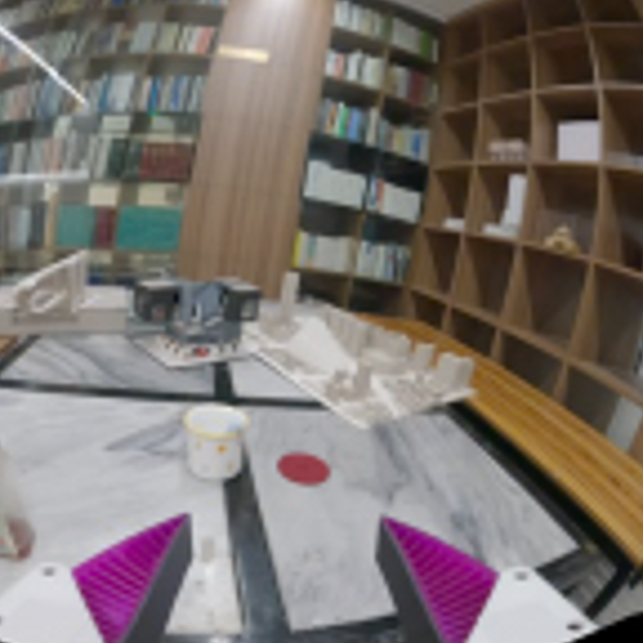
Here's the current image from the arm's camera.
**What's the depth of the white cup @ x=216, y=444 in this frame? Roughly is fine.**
0.5m

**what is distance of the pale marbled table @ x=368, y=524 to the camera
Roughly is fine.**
0.5m

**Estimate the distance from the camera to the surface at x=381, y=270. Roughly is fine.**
3.0m

